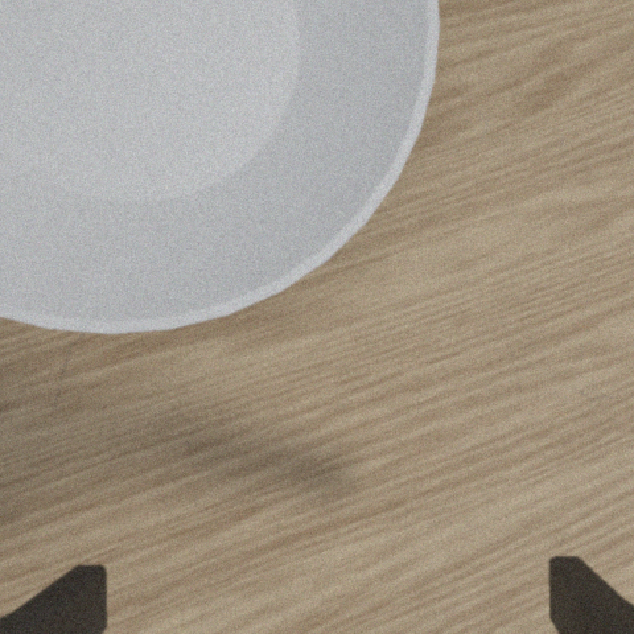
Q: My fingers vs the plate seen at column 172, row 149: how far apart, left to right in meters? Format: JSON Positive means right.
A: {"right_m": -0.047}
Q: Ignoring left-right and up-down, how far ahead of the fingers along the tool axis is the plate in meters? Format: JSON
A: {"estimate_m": 0.042}
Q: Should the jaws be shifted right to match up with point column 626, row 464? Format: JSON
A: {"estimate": true}
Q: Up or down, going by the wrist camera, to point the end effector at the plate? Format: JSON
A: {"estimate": "up"}
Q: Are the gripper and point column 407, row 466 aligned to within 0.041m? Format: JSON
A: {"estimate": true}
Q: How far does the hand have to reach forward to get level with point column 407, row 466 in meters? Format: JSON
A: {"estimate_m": 0.057}
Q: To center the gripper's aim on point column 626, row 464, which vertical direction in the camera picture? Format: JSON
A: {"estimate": "up"}
